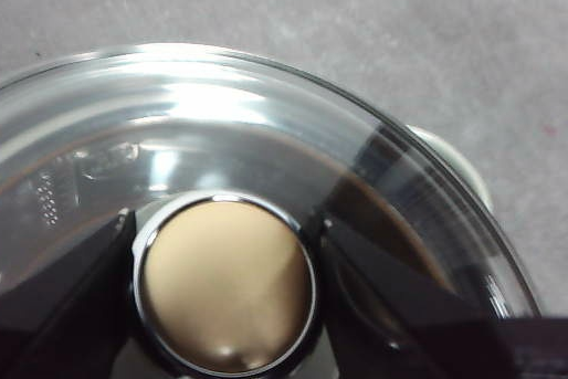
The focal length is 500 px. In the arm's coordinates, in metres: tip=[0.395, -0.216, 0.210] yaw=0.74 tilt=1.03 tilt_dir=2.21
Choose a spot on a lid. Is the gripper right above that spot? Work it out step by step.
Lid: pixel (31, 162)
Spot straight below the gripper: (222, 225)
Gap right in the image ≈ -0.064 m
Gap up in the image ≈ 0.043 m
Image right, in the arm's axes = (cos(yaw), sin(yaw)) = (cos(0.74), sin(0.74)) = (0.738, 0.674)
Image up, in the arm's axes = (-sin(yaw), cos(yaw)) = (-0.674, 0.738)
Move = gap right · image right + gap up · image up = -0.064 · (0.738, 0.674) + 0.043 · (-0.674, 0.738) = (-0.076, -0.011) m
Goal = tip + move = (0.395, -0.216) + (-0.076, -0.011) = (0.319, -0.227) m
Length of the move = √((-0.076)² + (-0.011)²) = 0.077 m
Lined up (within 0.02 m)? 0.077 ≥ 0.02, so no
